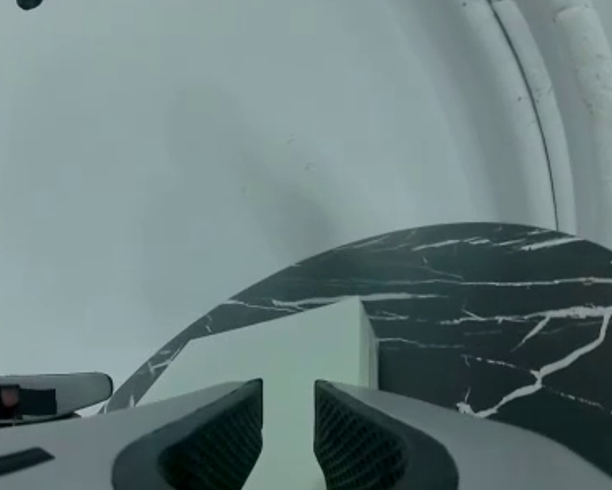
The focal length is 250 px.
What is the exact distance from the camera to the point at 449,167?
2.299 feet

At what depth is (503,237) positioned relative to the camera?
30.0 cm

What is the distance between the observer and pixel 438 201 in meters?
0.705

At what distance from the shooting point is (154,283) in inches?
21.81

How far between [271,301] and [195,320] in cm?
26.6

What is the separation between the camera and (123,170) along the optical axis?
50.6 centimetres

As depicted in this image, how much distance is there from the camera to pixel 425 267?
1.087ft

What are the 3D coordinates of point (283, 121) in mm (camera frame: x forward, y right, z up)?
(582, -54, 307)

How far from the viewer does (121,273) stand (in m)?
0.529

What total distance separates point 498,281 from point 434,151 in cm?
58.2

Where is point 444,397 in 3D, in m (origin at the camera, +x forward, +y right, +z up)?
(0.147, 0.102, -0.108)

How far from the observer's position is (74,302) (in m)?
0.499

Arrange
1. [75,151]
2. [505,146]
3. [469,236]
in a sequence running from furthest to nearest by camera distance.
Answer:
1. [505,146]
2. [75,151]
3. [469,236]

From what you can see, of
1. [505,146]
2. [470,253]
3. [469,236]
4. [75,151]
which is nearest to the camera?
[470,253]

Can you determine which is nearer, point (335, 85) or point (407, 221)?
point (335, 85)

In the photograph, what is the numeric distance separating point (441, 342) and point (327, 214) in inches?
18.67

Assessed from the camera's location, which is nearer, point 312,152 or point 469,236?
point 469,236

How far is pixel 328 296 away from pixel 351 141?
0.435 metres

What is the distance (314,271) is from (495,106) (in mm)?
737

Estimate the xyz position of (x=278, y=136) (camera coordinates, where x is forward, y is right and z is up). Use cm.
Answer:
(58.4, -6.6, 26.8)

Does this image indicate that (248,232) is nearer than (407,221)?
Yes

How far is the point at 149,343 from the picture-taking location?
56.2cm

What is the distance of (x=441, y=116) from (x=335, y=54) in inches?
14.28
